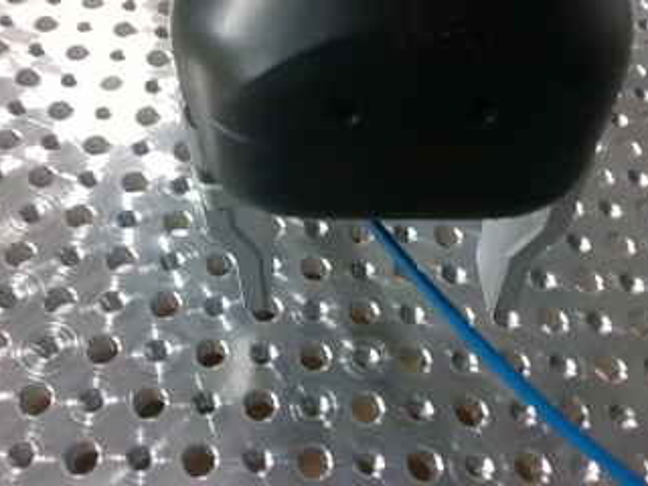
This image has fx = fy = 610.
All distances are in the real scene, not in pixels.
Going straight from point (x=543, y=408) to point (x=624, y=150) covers 11 cm.
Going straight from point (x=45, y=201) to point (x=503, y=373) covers 14 cm.
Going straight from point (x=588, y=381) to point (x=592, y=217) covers 6 cm.
